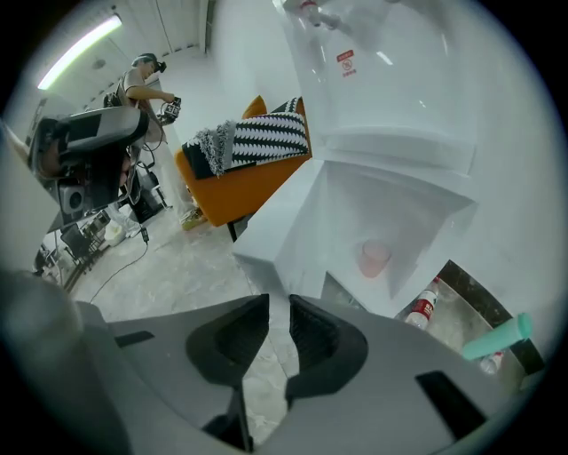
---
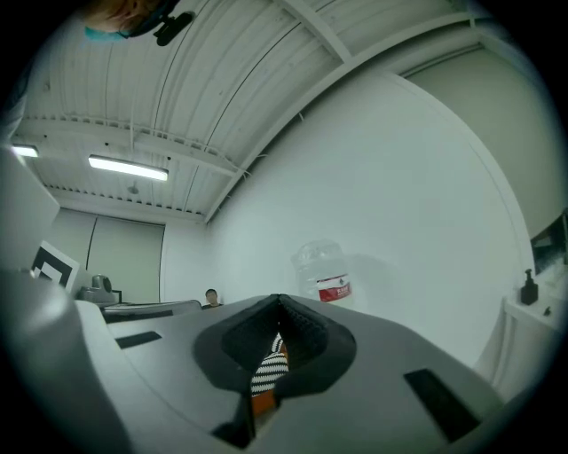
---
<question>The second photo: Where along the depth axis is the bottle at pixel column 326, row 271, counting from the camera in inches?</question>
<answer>22.2 inches.</answer>
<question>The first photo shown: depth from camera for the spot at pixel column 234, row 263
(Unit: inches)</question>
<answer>24.5 inches.</answer>
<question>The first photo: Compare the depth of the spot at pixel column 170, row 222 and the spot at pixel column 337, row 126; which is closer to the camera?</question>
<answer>The spot at pixel column 337, row 126.</answer>
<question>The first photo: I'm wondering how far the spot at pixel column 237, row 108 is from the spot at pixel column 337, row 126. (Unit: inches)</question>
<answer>80.6 inches.</answer>
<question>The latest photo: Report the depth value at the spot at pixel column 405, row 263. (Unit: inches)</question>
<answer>20.0 inches.</answer>
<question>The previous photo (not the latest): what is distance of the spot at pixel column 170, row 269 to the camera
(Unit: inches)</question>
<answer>26.4 inches.</answer>
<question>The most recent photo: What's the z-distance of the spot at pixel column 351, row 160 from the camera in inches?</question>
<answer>31.2 inches.</answer>
